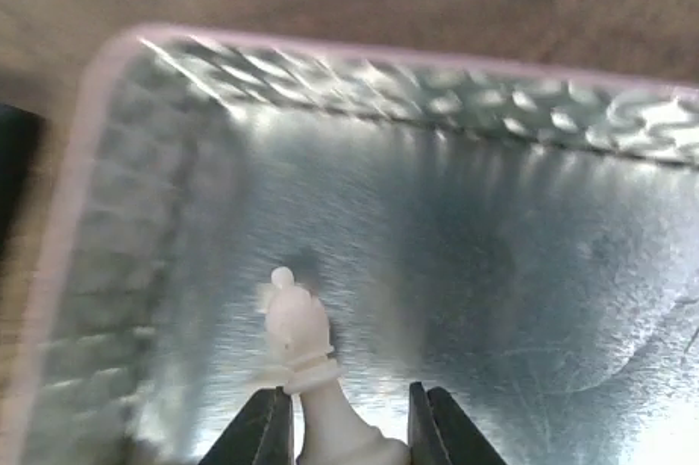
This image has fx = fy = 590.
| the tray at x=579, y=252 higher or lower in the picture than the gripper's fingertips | Higher |
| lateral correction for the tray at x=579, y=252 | Right |
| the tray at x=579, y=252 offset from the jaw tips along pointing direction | 1.9in |
